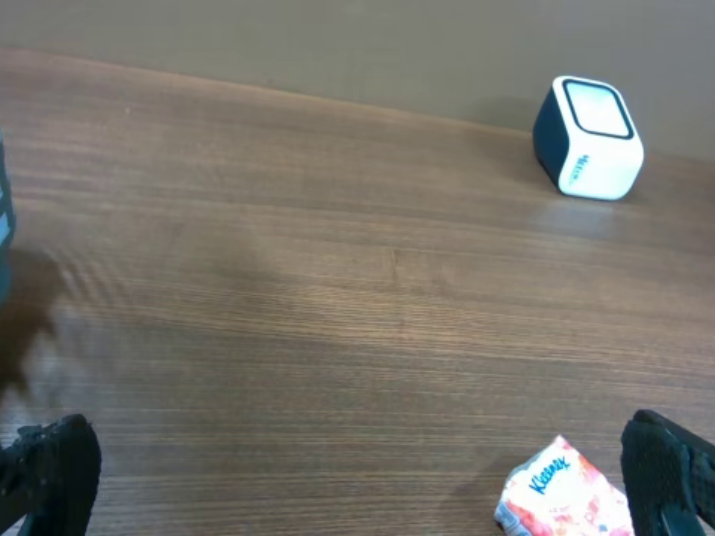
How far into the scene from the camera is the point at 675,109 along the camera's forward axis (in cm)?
61.6

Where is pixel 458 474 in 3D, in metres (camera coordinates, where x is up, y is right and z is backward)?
(-0.110, 0.054, -0.254)

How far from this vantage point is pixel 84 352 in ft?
0.89

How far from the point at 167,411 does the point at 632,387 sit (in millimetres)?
294

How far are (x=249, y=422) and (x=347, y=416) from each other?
0.05 m

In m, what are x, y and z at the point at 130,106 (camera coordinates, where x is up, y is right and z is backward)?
(0.162, -0.227, -0.490)

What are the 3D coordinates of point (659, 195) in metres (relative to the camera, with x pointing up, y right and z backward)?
(0.085, 0.357, -0.556)

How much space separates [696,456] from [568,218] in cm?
44.1

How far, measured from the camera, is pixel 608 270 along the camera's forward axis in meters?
0.42

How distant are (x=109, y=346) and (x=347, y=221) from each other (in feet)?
0.67

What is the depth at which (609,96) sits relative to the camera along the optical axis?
1.744 ft

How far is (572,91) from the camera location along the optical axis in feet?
1.71

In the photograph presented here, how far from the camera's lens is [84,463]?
0.291 feet

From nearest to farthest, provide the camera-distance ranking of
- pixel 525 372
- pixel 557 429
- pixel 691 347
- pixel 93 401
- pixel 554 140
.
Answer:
pixel 93 401 < pixel 557 429 < pixel 525 372 < pixel 691 347 < pixel 554 140

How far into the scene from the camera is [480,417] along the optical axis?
28.3cm

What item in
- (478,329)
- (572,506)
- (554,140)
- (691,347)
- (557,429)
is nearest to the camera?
(572,506)

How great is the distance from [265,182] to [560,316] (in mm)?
270

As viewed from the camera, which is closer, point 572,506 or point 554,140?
point 572,506

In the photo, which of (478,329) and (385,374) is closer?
(385,374)

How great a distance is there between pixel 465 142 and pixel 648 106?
0.864 feet

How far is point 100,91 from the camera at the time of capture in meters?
0.50

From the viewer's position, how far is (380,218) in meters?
0.42

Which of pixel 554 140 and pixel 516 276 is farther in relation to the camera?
pixel 554 140
